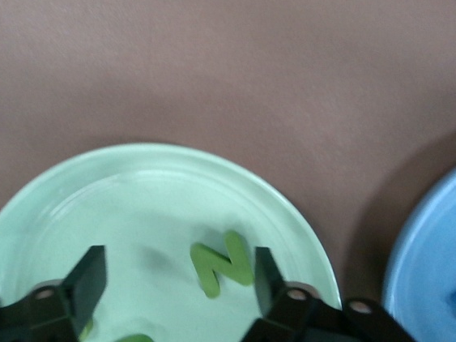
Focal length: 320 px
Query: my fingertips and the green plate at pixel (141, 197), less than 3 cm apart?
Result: Nope
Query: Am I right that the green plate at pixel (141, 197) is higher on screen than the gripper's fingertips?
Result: Yep
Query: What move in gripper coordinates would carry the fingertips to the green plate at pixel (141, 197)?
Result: 2.2 cm to the left, then 3.5 cm up, then 1.5 cm forward
